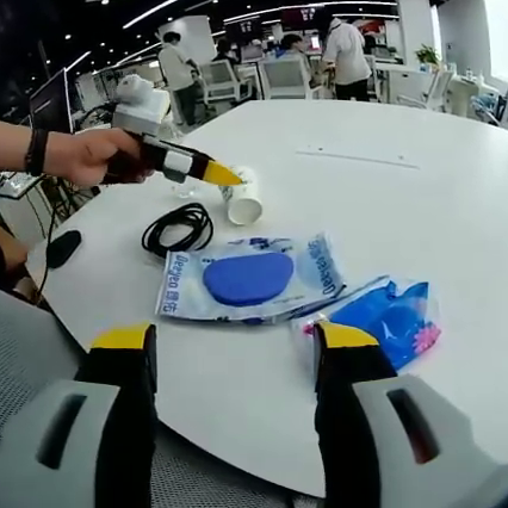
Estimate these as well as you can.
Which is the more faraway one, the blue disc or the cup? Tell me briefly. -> It's the cup.
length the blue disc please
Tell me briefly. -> About 10.2 centimeters, I think.
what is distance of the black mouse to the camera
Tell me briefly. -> Roughly 43.2 centimeters from the viewpoint.
